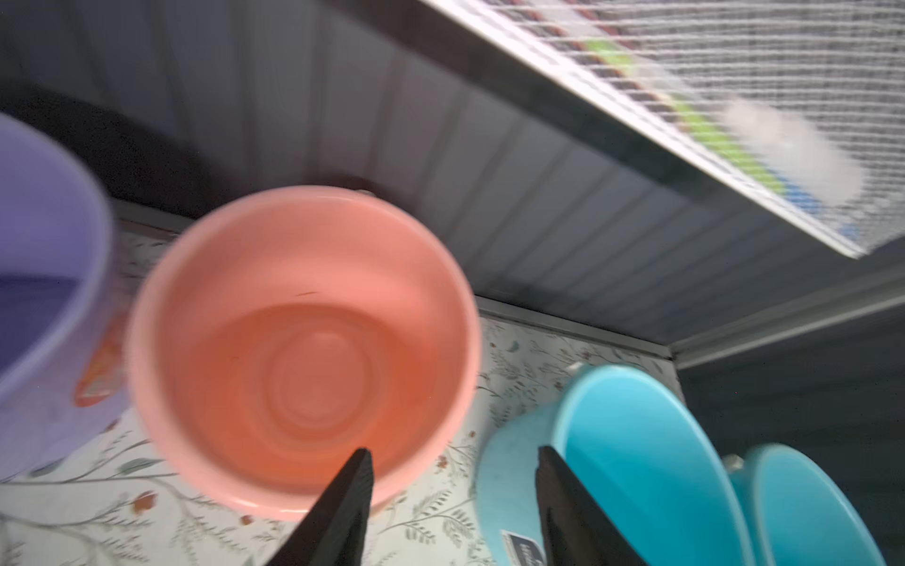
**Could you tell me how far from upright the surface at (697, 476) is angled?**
14°

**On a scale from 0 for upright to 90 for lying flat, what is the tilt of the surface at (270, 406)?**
90°

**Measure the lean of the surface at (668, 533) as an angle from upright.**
4°

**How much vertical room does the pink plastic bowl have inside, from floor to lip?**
18.7 cm

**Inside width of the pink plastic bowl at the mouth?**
19.1 cm

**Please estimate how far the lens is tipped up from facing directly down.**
38°

